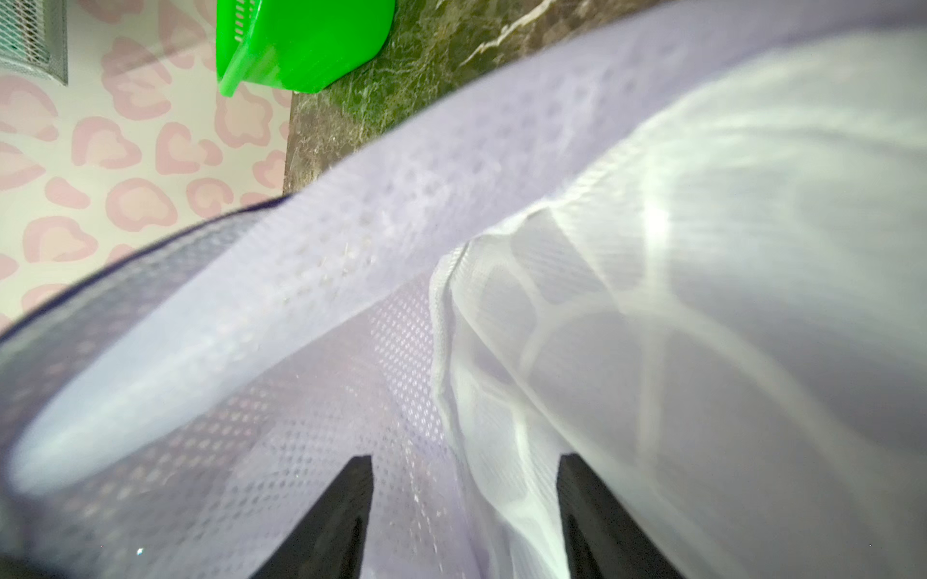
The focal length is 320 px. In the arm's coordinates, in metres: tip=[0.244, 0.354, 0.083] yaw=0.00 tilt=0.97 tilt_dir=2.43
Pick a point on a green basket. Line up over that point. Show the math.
Green basket: at (294, 45)
Going straight down, the gripper lands at: (581, 428)
Error right in the picture ≈ -0.172 m
Error up in the picture ≈ 0.233 m
Picture right, in the arm's axes = (cos(yaw), sin(yaw)) = (cos(0.00), sin(0.00)) = (1.000, 0.000)
Picture up, in the arm's axes = (-sin(yaw), cos(yaw)) = (0.000, 1.000)
Move = error right × picture right + error up × picture up = -0.172 × (1.000, 0.000) + 0.233 × (0.000, 1.000) = (-0.172, 0.233) m
Target = tip + move = (0.244, 0.354) + (-0.172, 0.233) = (0.072, 0.587) m
Length of the move = √((-0.172)² + 0.233²) = 0.290 m
Lined up to begin with (within 0.02 m)? 0.290 ≥ 0.02, so no
